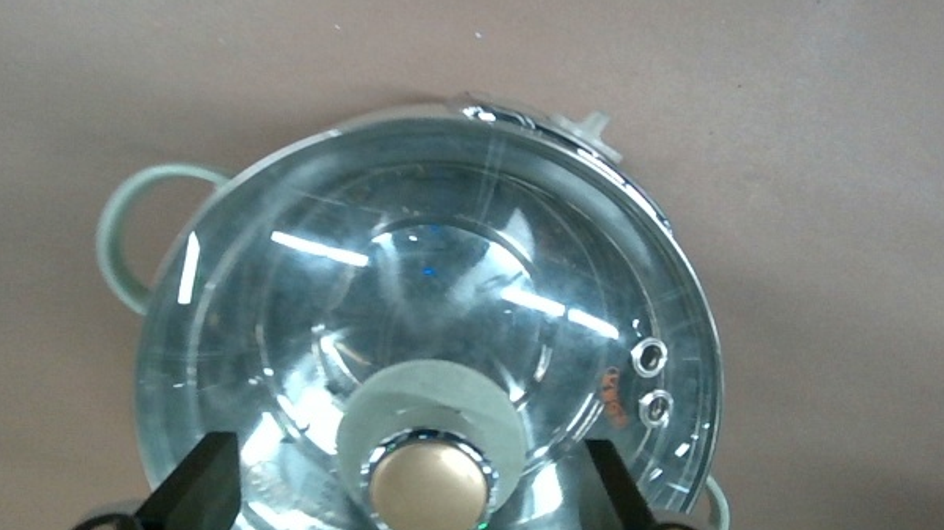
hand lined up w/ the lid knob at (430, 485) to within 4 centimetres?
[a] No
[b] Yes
[b]
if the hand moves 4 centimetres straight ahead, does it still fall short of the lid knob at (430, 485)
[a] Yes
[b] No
[b]
